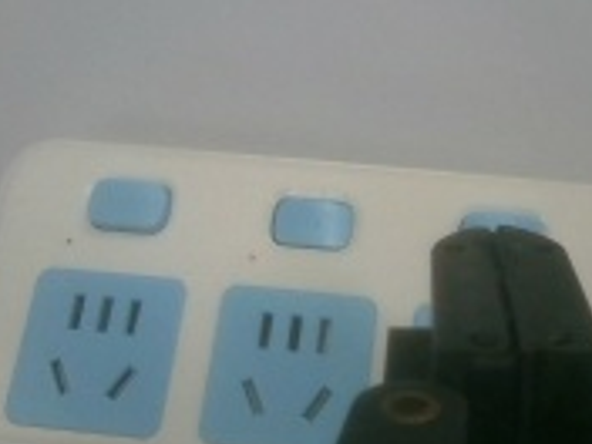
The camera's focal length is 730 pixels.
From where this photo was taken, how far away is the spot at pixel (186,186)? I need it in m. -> It's 0.175 m away.
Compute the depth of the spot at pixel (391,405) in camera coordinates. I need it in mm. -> The camera is 72 mm from the spot at pixel (391,405).
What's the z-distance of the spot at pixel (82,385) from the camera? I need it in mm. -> The spot at pixel (82,385) sits about 164 mm away.
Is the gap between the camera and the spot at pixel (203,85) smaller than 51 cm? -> yes
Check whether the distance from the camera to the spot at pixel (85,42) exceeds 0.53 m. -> no
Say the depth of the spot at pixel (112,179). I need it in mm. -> The spot at pixel (112,179) sits about 177 mm away.
